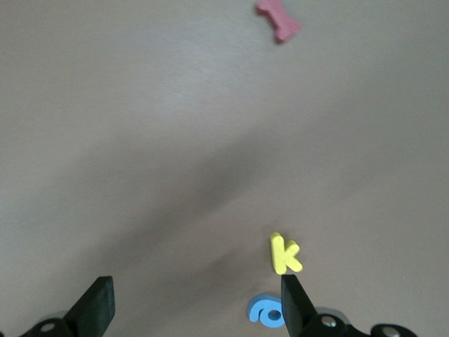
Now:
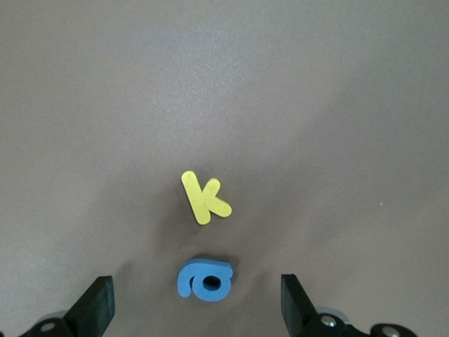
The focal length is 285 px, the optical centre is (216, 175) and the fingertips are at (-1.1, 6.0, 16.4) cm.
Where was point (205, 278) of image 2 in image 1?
[270, 311]
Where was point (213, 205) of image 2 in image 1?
[289, 262]
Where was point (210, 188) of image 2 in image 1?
[292, 250]
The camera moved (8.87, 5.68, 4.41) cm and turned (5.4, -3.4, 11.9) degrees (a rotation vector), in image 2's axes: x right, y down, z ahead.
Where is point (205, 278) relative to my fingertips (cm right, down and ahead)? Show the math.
Match in image 1: (270, 311)
Lens distortion: small
Without the rotation = (270, 311) rotated by (-5.4, 3.4, -11.9) degrees = (323, 331)
Disparity in x = 323 - 205 = 118 px
Pixels from centre = 323 - 216 = 107 px
Depth = (focal length * move right - pixels from centre * move ahead) / disparity = (285 * 8.87 - 107 * 4.41) / 118 = (2527.95 - 471.87) / 118 = 2056.08 / 118 = 17.4 cm
Right of the camera = (x - centre x) * depth / focal length = (205 - 216) * 17.4 / 285 = -0.7 cm
Down from the camera = (y - centre y) * depth / focal length = (278 - 175) * 17.4 / 285 = 6.3 cm
Offset = (right, down, depth) - fingertips = (-0.7, 6.3, 17.4) - (-1.1, 6.0, 16.4) = (0.4, 0.3, 1.0) cm
Between the fingers? maybe
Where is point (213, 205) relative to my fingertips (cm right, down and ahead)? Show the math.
Match in image 1: (289, 262)
Lens distortion: small
Without the rotation = (289, 262) rotated by (-5.4, 3.4, -11.9) degrees = (330, 274)
Disparity in x = 330 - 213 = 117 px
Pixels from centre = 330 - 216 = 114 px
Depth = (focal length * move right - pixels from centre * move ahead) / disparity = (285 * 8.87 - 114 * 4.41) / 117 = (2527.95 - 502.74) / 117 = 2025.21 / 117 = 17.3 cm
Right of the camera = (x - centre x) * depth / focal length = (213 - 216) * 17.3 / 285 = -0.2 cm
Down from the camera = (y - centre y) * depth / focal length = (205 - 175) * 17.3 / 285 = 1.8 cm
Offset = (right, down, depth) - fingertips = (-0.2, 1.8, 17.3) - (-1.1, 6.0, 16.4) = (0.9, -4.2, 0.9) cm
Between the fingers? no
